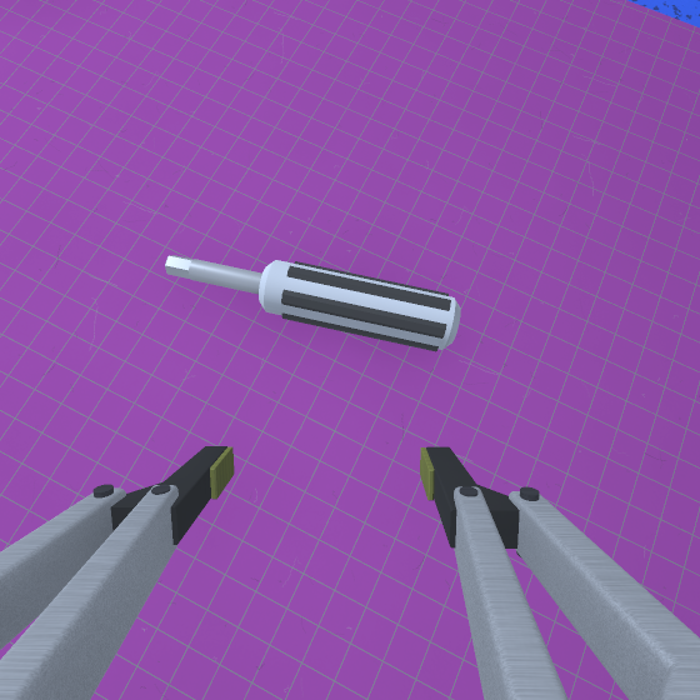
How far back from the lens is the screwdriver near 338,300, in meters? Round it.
I'd say 0.16 m.
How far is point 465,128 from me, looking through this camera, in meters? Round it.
The camera is 0.20 m from point 465,128.
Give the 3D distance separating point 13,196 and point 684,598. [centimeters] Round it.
About 32 cm apart.
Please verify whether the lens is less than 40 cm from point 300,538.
yep
